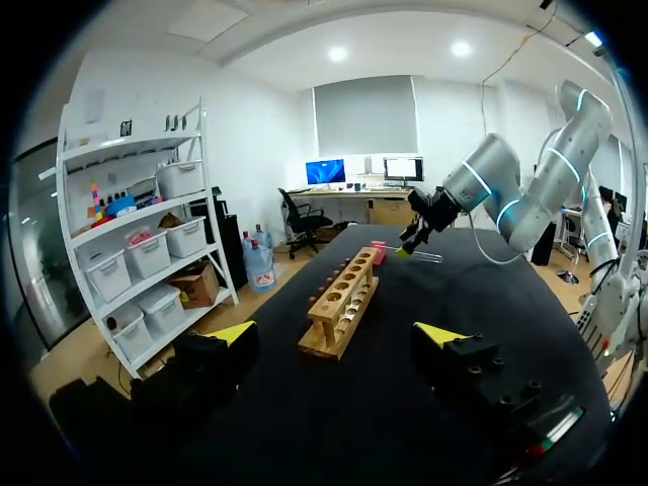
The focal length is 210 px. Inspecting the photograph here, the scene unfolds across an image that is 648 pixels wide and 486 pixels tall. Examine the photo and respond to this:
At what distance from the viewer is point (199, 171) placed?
1.220 metres

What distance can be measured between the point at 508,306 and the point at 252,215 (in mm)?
2585

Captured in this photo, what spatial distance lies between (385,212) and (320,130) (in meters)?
1.765

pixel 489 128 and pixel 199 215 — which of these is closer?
pixel 199 215

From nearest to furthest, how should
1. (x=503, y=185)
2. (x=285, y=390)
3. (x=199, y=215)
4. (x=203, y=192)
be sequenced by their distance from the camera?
(x=285, y=390) → (x=503, y=185) → (x=203, y=192) → (x=199, y=215)

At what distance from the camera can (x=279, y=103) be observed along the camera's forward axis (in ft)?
8.025

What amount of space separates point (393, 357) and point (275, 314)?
235 millimetres

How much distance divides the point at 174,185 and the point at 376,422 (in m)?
1.531

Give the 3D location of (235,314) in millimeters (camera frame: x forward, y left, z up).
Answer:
(1566, 812, -552)

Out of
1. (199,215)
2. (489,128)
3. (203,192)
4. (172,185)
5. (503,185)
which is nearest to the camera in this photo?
(503,185)

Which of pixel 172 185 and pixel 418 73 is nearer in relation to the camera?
pixel 172 185

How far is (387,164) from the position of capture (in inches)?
100.21

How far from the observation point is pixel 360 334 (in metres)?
0.328

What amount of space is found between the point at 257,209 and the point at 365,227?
196.5 cm

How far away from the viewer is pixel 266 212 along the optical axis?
8.788ft

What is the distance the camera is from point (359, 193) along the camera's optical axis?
2.423 m

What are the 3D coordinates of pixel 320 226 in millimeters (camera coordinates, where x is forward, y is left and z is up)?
(2471, 158, 246)

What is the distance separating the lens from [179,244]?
1163 millimetres

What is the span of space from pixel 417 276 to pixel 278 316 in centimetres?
33.2

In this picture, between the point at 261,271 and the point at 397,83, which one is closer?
the point at 261,271

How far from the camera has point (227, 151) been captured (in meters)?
1.939

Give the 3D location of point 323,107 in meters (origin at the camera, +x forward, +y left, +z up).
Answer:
(2.652, 0.155, 2.050)

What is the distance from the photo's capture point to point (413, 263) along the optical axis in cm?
56.3
